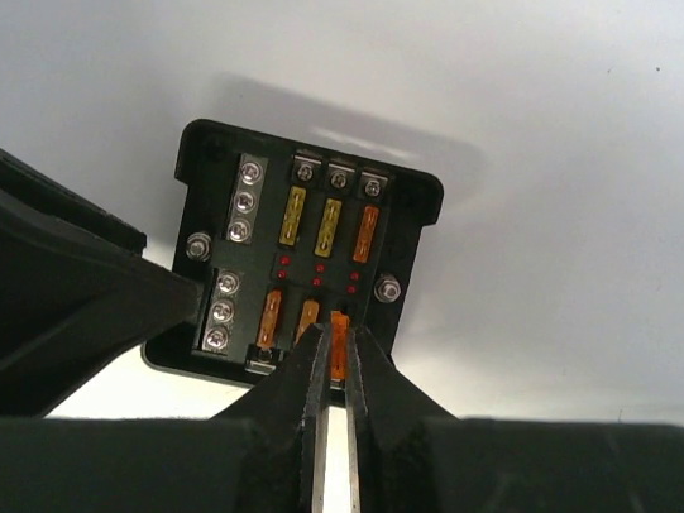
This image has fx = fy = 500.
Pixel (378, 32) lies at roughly 19.4 cm from the camera.
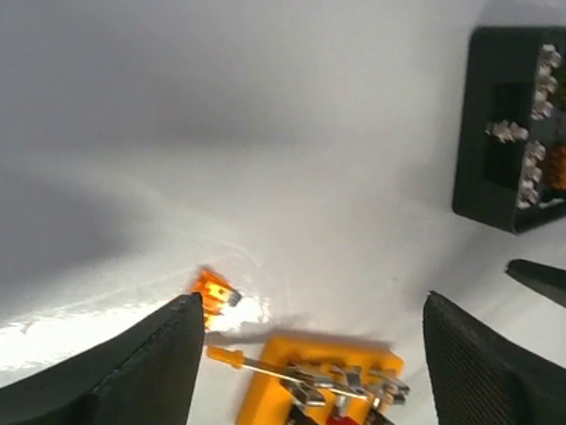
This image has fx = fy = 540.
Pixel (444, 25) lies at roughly 21.6 cm from the camera.
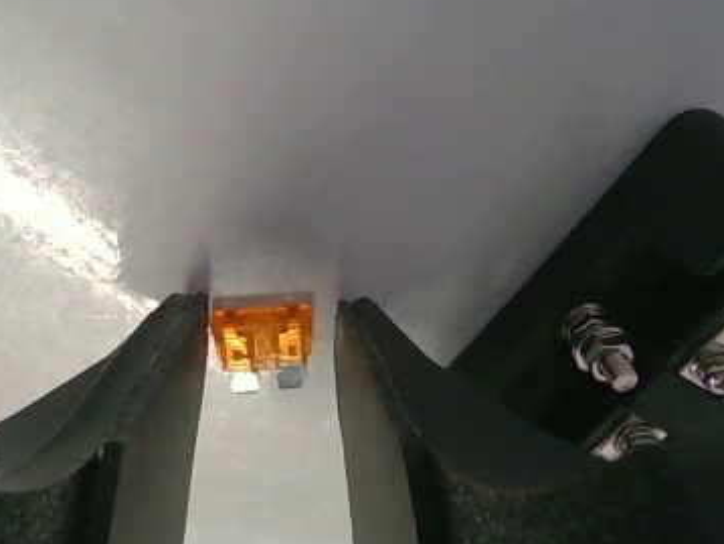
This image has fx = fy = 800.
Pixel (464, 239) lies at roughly 15.0 cm from the camera.
